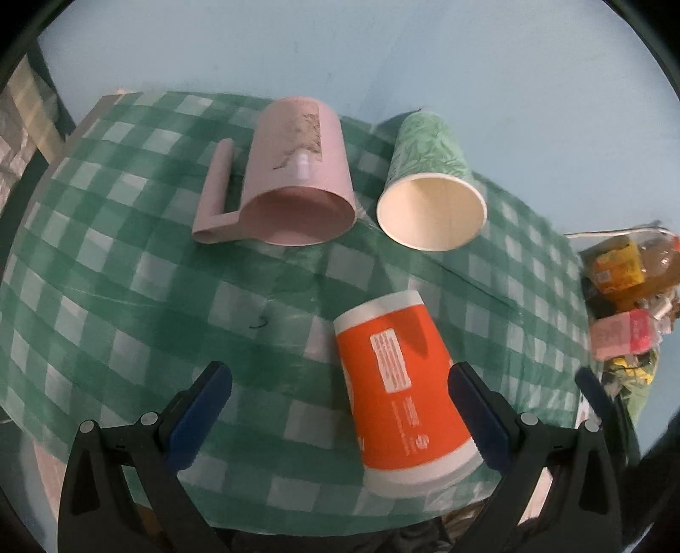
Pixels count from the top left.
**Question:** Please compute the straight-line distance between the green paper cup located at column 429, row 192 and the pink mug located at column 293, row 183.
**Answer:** About 152 millimetres

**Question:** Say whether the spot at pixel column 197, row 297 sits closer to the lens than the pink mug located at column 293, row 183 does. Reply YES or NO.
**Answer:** NO

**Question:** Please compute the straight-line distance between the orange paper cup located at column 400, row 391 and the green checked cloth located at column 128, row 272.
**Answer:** About 204 millimetres

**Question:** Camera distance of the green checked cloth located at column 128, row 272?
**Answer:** About 150 millimetres

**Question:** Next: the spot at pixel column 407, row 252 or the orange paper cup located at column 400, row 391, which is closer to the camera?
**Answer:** The orange paper cup located at column 400, row 391

